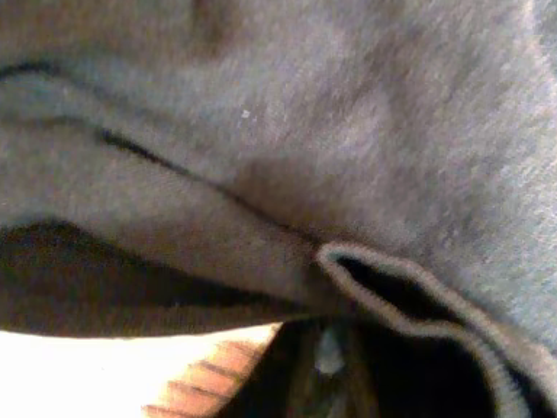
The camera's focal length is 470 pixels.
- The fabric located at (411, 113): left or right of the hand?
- Right, I think.
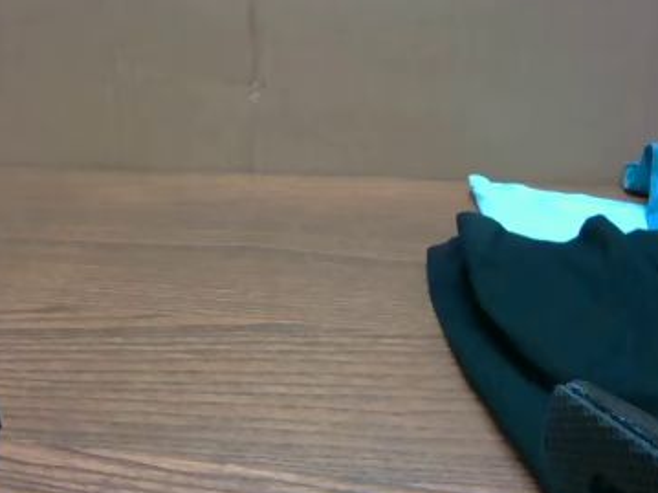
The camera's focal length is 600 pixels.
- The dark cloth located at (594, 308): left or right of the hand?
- Right, I think.
